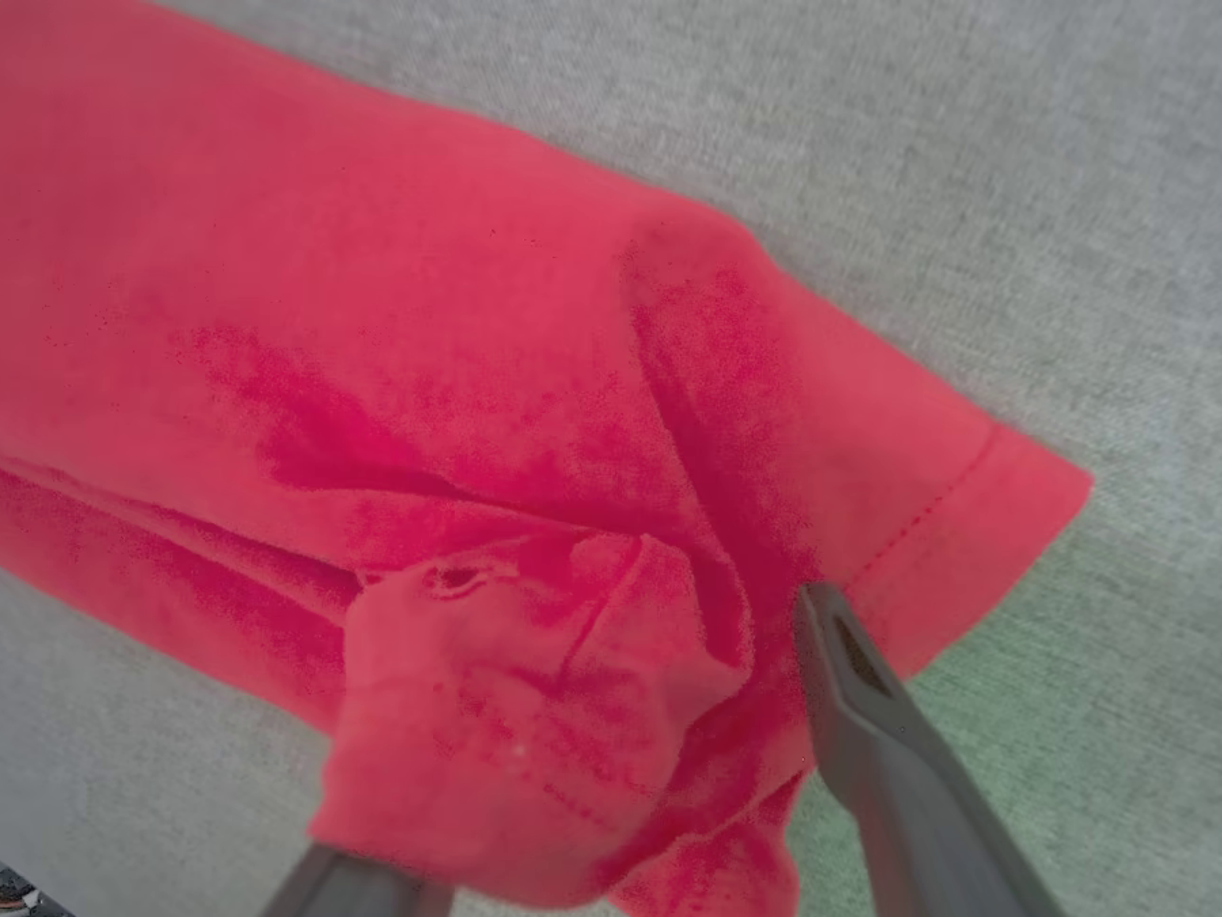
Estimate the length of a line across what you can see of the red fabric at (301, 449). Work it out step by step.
Actual span ~ 12.4 cm
Edges: (168, 652), (513, 130)
Apparent span = sqrt((513 - 168)**2 + (652 - 130)**2) = 626 px
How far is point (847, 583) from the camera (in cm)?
11.1
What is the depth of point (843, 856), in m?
0.122
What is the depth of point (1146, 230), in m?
0.112
